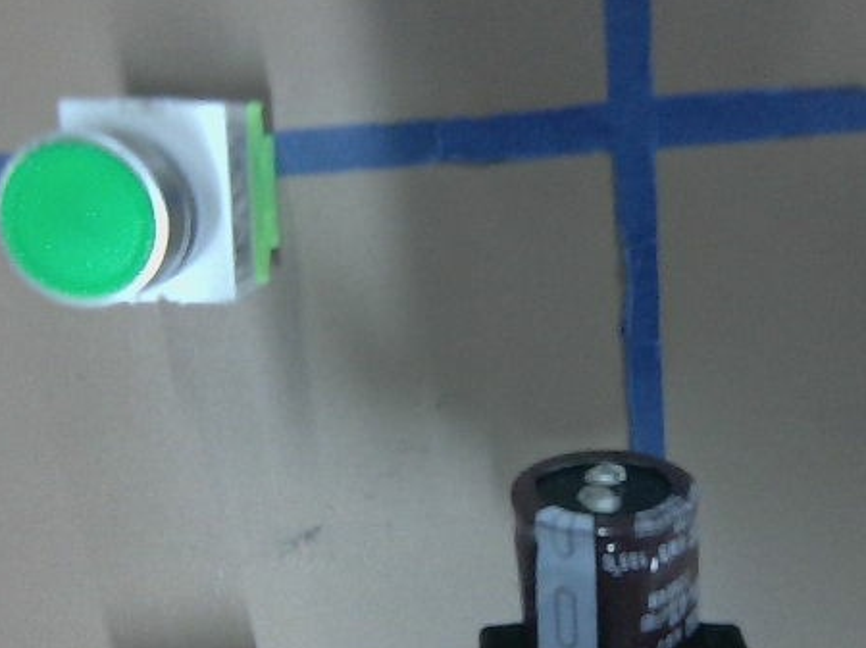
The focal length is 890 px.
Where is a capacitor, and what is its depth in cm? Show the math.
Pixel: (607, 545)
Endpoints: (526, 630), (697, 622)
Size in pixels = √((697 - 526)² + (630 - 622)²) = 171 px
Physical size ≈ 2.8 cm
Distance from the camera = focal length × physical size / size in pixels = 890 × 2.8 / 171 = 14.6 cm
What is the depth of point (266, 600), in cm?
22.3
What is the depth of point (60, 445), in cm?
21.0
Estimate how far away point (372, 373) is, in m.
0.21
